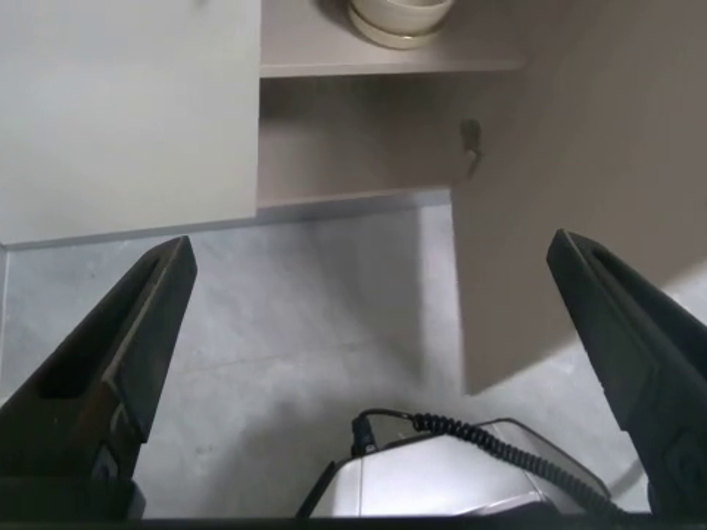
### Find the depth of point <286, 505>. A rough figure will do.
73 cm

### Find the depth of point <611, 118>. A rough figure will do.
57 cm

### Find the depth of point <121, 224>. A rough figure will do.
74 cm

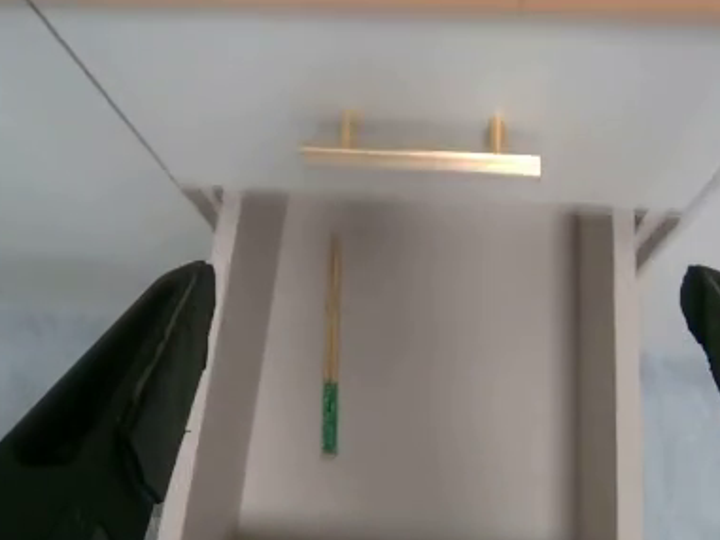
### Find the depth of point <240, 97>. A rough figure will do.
39 cm

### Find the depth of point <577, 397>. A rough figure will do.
58 cm

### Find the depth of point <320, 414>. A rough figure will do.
62 cm

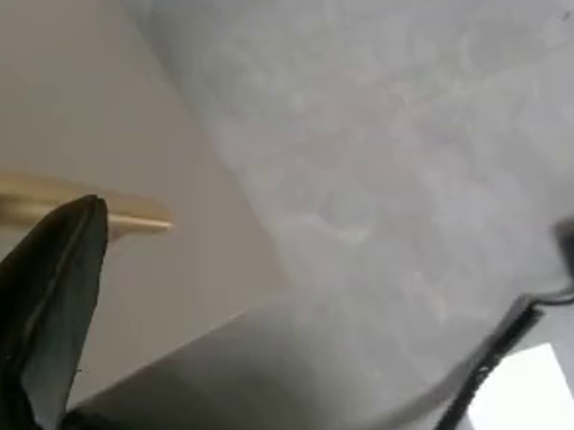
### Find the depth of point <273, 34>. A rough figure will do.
79 cm

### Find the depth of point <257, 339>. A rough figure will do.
77 cm

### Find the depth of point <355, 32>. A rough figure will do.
78 cm

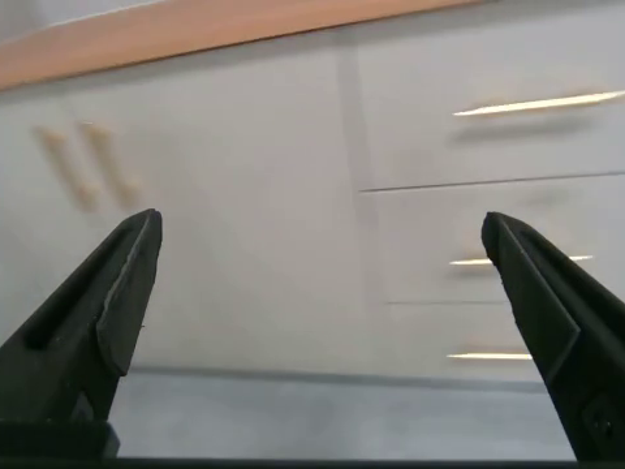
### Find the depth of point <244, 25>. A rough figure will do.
49 cm

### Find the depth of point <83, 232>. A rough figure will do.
75 cm

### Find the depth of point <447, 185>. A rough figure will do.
60 cm

